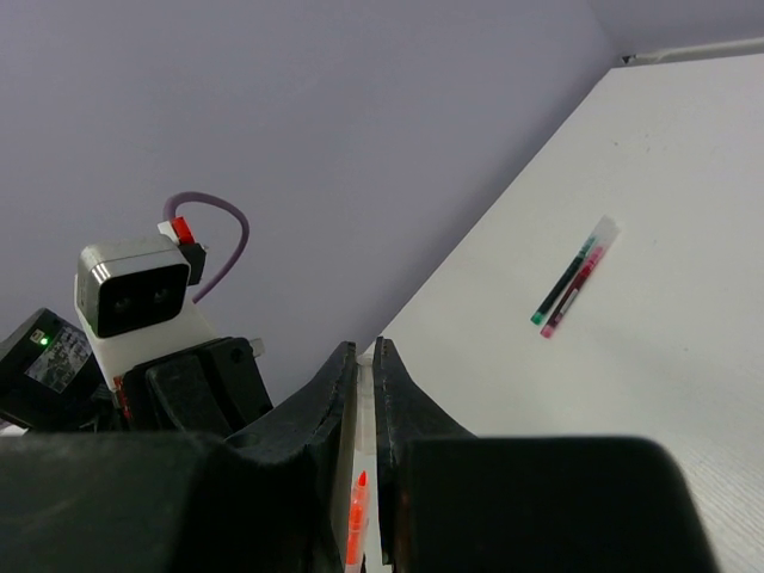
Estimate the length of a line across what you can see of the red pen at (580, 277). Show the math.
Actual size ≈ 14.0 cm
Edges: (544, 335), (614, 226)
Size in the image = √((614 - 544)² + (335 - 226)²) = 130 px
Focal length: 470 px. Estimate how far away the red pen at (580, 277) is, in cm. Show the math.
Depth = focal length × actual size / size in the image = 470 × 14.0 / 130 = 50.6 cm
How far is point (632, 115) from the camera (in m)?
0.58
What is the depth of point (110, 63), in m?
0.52
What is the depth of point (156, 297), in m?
0.22
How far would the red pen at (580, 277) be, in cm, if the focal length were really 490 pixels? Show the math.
Depth = focal length × actual size / size in the image = 490 × 14.0 / 130 = 52.8 cm
